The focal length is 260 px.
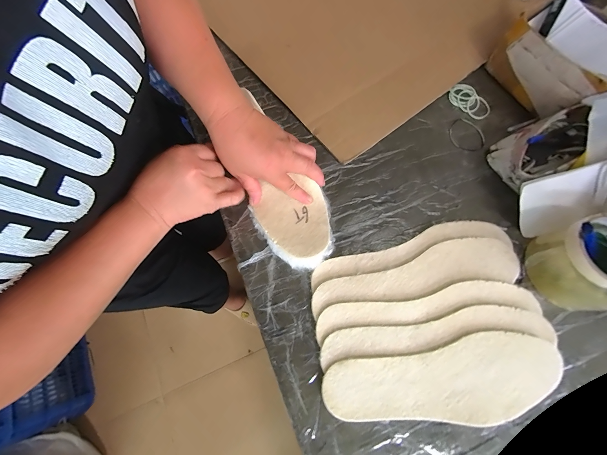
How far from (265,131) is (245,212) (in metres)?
0.119

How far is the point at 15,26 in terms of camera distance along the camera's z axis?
151 mm

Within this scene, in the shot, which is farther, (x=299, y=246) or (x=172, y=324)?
(x=172, y=324)

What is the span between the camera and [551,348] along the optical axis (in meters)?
0.303

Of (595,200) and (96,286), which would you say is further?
(595,200)

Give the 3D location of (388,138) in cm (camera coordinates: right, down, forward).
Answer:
(14.2, -14.8, 43.2)

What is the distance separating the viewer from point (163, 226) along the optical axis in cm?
29.3

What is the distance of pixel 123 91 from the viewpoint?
21.3cm

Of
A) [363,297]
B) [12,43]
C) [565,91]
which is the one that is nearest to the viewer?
[12,43]

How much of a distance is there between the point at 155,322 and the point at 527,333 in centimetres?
116.9

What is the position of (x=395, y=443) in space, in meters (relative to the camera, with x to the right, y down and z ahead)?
(0.103, 0.240, 0.289)

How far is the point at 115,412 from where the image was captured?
3.071ft

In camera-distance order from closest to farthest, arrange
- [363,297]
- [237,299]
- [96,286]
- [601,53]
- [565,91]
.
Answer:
[96,286]
[363,297]
[565,91]
[601,53]
[237,299]

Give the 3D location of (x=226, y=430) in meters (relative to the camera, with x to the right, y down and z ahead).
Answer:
(-0.335, 0.883, 1.131)

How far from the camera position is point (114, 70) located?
7.95 inches

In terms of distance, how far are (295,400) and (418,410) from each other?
140 millimetres

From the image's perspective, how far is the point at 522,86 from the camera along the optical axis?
1.402 feet

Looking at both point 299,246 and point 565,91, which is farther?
point 565,91

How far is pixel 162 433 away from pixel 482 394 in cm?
117.0

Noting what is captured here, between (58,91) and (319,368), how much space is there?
34.8cm

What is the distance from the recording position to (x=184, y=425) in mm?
1040

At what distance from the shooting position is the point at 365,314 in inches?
12.56

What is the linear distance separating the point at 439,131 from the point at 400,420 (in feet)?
1.374
